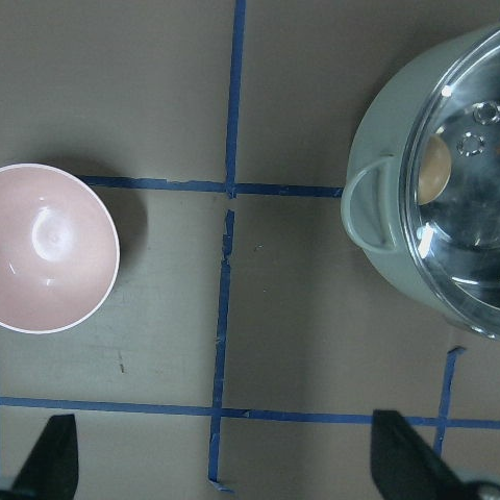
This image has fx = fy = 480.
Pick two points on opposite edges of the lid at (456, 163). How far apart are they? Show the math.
Physical span ≈ 17.6 cm
Edge pixels: (456, 61), (456, 314)
Span in pixels = 314 − 61 = 253 px
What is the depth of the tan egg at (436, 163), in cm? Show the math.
Physical span ≈ 5.0 cm
Edge pixels: (427, 202), (442, 141)
Span in pixels = √((442 − 427)² + (202 − 141)²) = 63 px
Distance from the camera = focal length × physical span / span in pixels = 480 × 5.0 / 63 = 38.1 cm
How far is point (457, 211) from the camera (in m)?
0.43
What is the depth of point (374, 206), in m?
0.36
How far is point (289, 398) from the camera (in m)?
0.51
